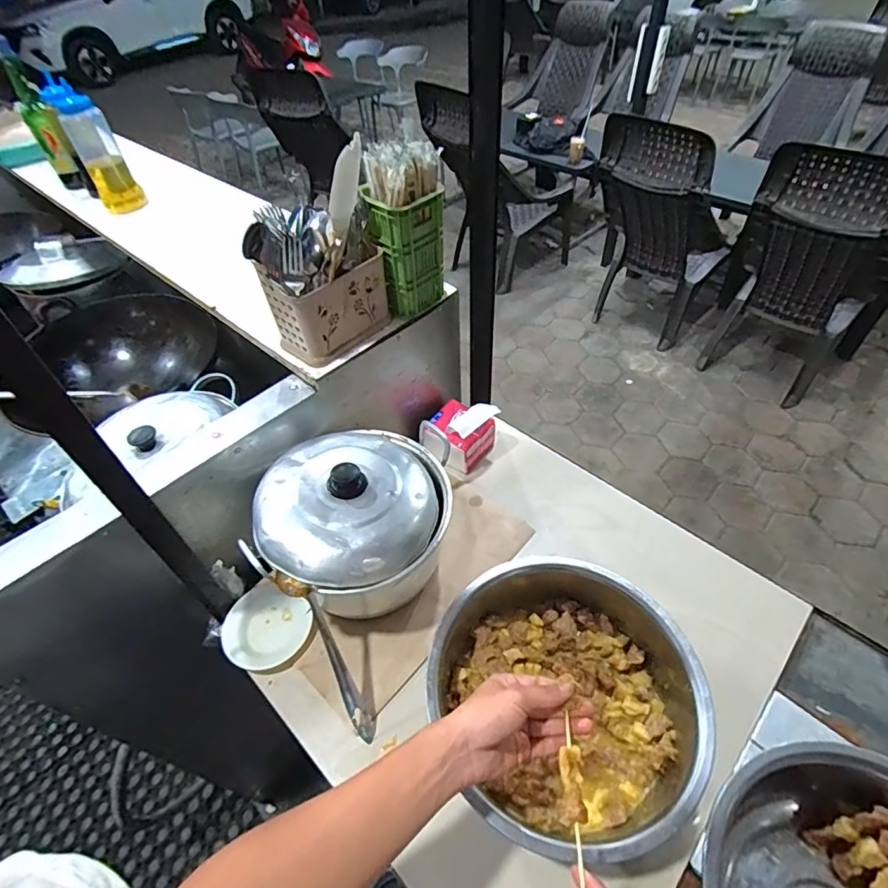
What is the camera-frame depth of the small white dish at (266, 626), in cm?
70.3
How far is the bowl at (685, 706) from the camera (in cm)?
57.5
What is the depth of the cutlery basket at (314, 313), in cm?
70.5
